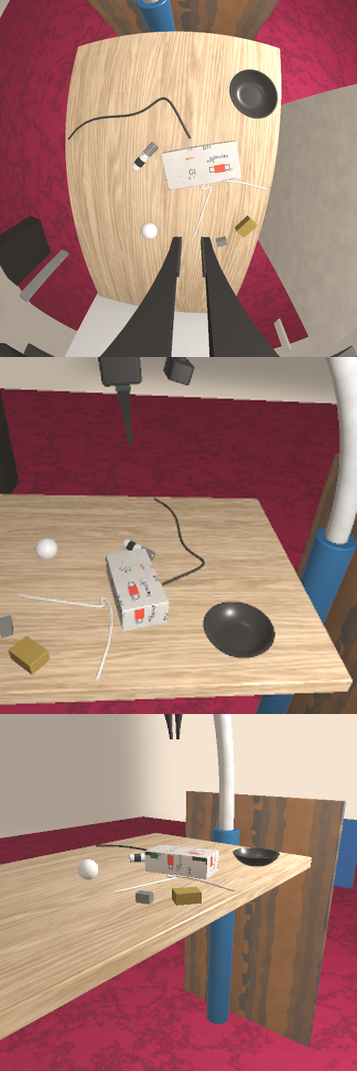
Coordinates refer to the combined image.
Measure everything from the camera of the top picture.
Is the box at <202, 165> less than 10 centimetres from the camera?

No

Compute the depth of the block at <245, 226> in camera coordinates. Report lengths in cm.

36.8 centimetres

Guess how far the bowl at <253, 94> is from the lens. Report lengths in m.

0.309 metres

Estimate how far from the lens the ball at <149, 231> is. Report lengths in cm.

37.5 centimetres

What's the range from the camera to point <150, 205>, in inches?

15.7 inches

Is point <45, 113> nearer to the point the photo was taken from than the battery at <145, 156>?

No

